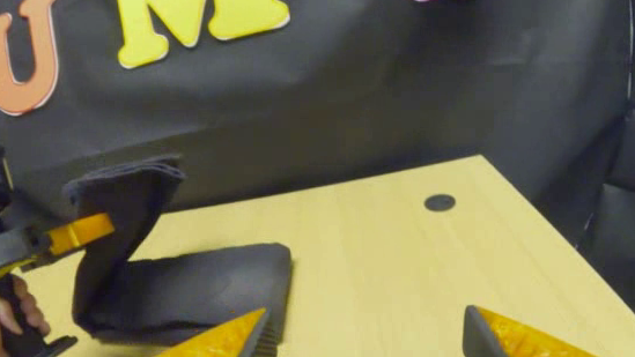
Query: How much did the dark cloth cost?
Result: Can't tell from the photo.
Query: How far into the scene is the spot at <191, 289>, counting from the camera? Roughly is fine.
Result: 471 mm
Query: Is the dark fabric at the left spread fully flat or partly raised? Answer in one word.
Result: Raised
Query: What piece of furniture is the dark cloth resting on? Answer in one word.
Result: Table
